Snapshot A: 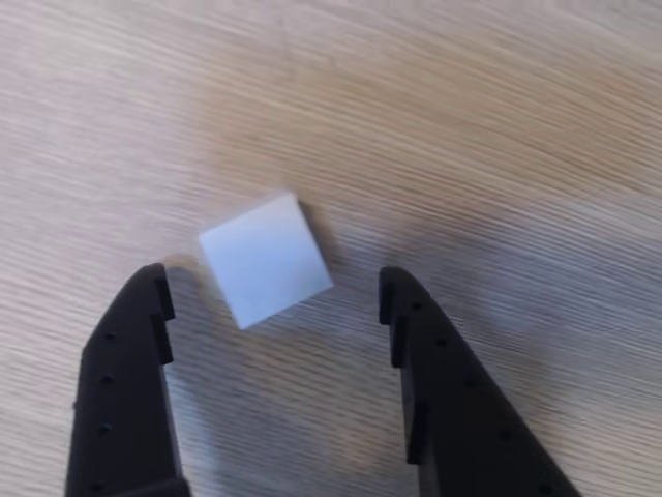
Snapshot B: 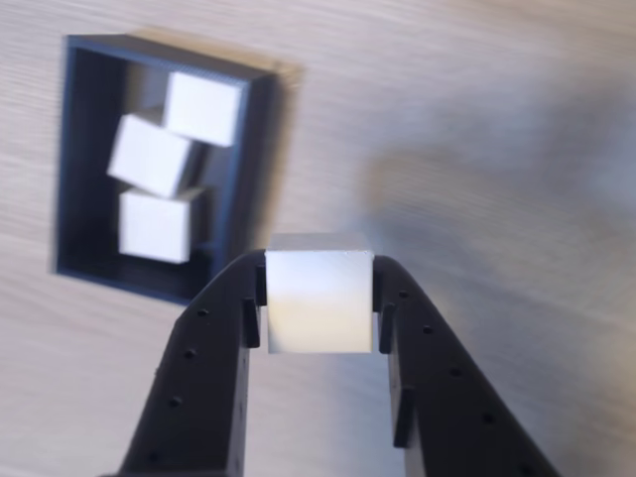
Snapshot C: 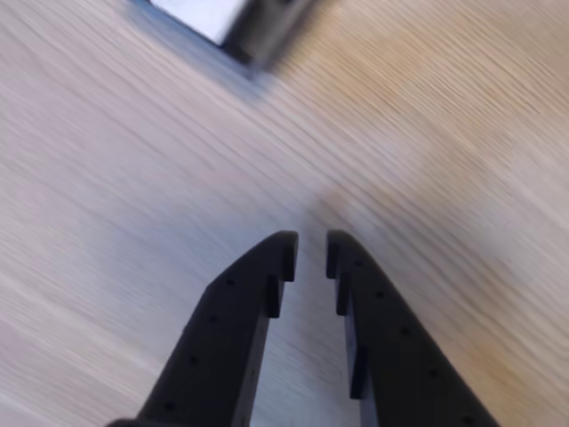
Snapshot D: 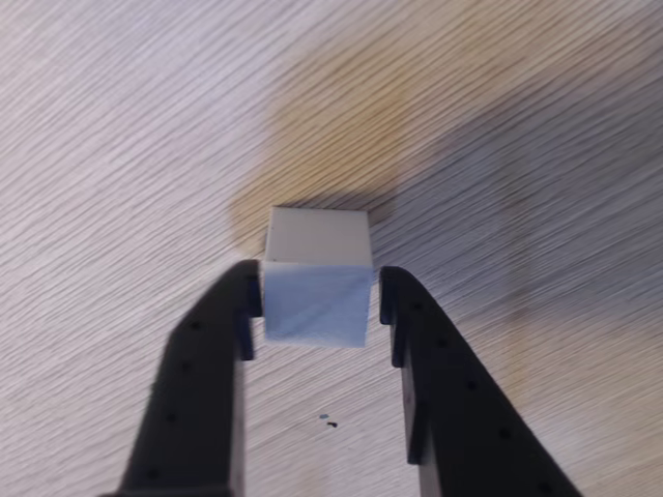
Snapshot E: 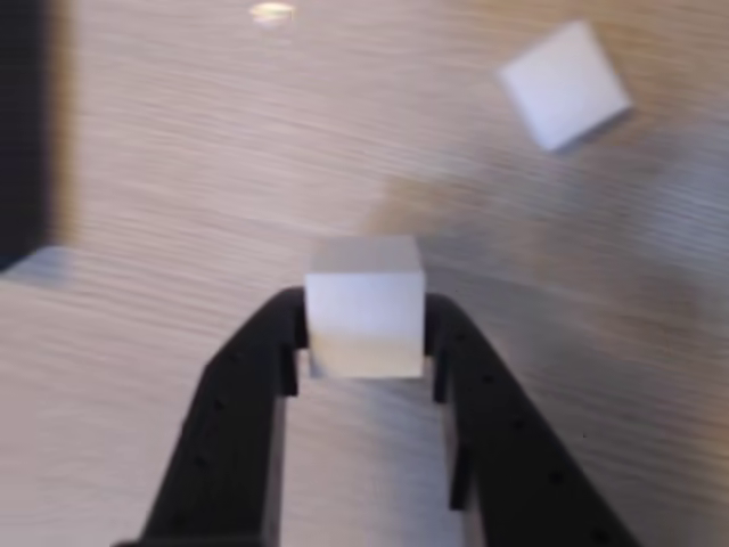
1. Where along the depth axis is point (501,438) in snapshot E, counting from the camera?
Maybe 8.1 centimeters.
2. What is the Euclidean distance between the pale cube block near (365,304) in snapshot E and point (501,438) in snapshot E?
That's roughly 4.9 centimeters.
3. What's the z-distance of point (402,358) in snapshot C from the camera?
I'd say 7.5 centimeters.
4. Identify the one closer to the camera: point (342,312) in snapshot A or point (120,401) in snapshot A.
Point (120,401) in snapshot A is nearer the lens.
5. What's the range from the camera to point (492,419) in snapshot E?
Point (492,419) in snapshot E sits about 8.5 centimeters away.
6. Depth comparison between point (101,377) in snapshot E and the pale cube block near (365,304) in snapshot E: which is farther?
Point (101,377) in snapshot E is the more distant one.
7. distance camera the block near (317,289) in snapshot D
That's 11.7 centimeters.
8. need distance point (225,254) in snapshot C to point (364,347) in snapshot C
Around 10.1 centimeters.
